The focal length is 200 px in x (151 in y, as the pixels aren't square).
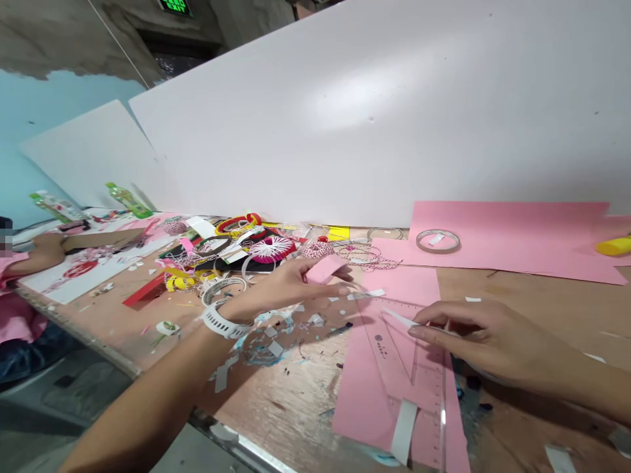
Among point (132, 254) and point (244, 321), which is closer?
point (244, 321)

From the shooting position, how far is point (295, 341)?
1.026ft

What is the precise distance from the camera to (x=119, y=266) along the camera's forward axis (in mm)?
627

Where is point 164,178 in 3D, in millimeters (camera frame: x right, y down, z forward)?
(-771, -391, 1071)

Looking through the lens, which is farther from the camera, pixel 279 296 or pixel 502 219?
pixel 502 219

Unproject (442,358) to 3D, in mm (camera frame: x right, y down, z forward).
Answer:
(160, 202, 252)

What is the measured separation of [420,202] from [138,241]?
3.033 ft

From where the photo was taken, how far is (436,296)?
332 millimetres

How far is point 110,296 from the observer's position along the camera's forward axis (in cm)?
50.8

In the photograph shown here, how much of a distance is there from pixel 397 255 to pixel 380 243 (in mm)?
58

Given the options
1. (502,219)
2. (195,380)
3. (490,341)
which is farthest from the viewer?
(502,219)

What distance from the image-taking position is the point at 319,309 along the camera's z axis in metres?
0.353

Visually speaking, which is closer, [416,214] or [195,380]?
[195,380]

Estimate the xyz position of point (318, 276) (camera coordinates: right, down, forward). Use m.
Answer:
(0.005, 0.074, 0.286)

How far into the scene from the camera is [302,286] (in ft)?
0.869

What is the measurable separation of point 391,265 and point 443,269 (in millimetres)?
92

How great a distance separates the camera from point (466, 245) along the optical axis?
0.410 m

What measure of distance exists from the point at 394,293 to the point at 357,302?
68 millimetres

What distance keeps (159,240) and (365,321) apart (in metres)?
0.756

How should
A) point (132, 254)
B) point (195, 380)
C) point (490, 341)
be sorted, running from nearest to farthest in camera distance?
point (490, 341), point (195, 380), point (132, 254)

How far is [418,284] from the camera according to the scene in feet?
1.176

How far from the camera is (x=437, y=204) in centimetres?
43.8

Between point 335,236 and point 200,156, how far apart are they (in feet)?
2.938
